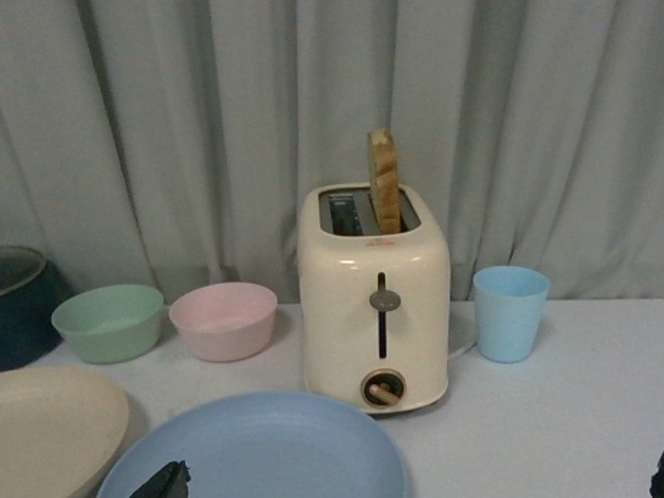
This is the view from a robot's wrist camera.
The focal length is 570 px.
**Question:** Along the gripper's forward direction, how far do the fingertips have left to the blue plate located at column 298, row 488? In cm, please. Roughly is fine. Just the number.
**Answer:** 25

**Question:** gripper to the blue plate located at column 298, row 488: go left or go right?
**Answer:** left

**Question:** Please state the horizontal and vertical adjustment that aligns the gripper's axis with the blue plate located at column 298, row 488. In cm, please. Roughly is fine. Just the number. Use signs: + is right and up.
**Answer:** -5, -25

